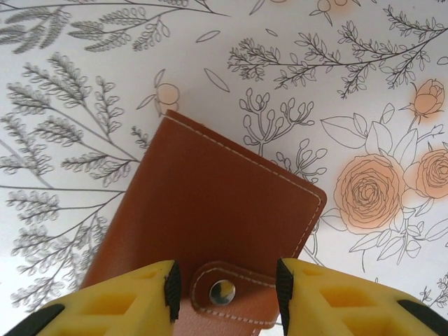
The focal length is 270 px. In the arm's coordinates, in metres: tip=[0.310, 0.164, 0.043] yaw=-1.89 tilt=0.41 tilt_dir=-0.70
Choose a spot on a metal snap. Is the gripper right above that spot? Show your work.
Metal snap: at (222, 292)
Going straight down, the gripper lands at: (226, 263)
Error right in the image ~ -0.002 m
Error up in the image ~ -0.011 m
Image right, in the arm's axes = (cos(yaw), sin(yaw)) = (cos(-1.89), sin(-1.89)) = (-0.314, -0.949)
Image up, in the arm's axes = (-sin(yaw), cos(yaw)) = (0.949, -0.314)
Move = error right * image right + error up * image up = -0.002 * (-0.314, -0.949) + (-0.011) * (0.949, -0.314) = (-0.010, 0.005) m
New position = tip + move = (0.310, 0.164) + (-0.010, 0.005) = (0.300, 0.169) m
Length of the move = sqrt((-0.010)**2 + 0.005**2) = 0.011 m
Lined up (within 0.02 m)? 0.011 < 0.02, so yes
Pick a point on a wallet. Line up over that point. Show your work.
Wallet: at (210, 210)
Going straight down, the gripper lands at: (226, 263)
Error right in the image ~ -0.005 m
Error up in the image ~ 0.019 m
Image right, in the arm's axes = (cos(yaw), sin(yaw)) = (cos(-1.89), sin(-1.89)) = (-0.314, -0.949)
Image up, in the arm's axes = (-sin(yaw), cos(yaw)) = (0.949, -0.314)
Move = error right * image right + error up * image up = -0.005 * (-0.314, -0.949) + 0.019 * (0.949, -0.314) = (0.020, -0.001) m
New position = tip + move = (0.310, 0.164) + (0.020, -0.001) = (0.330, 0.163) m
Length of the move = sqrt(0.020**2 + (-0.001)**2) = 0.02002 m
Lined up before moving (within 0.02 m)? 0.02002 >= 0.02, so no
